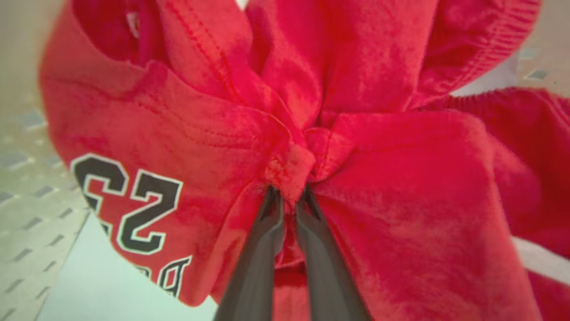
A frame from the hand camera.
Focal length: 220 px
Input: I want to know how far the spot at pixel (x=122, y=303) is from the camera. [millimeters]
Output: 114
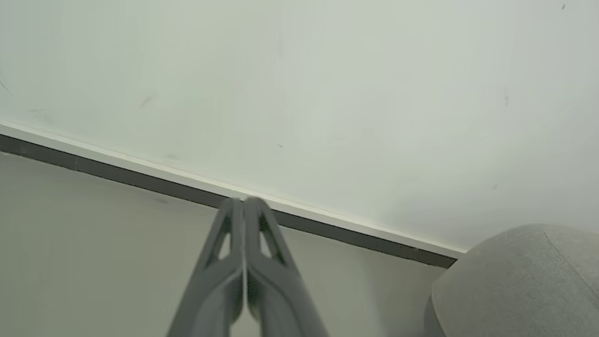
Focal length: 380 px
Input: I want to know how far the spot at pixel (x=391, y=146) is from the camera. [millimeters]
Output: 781
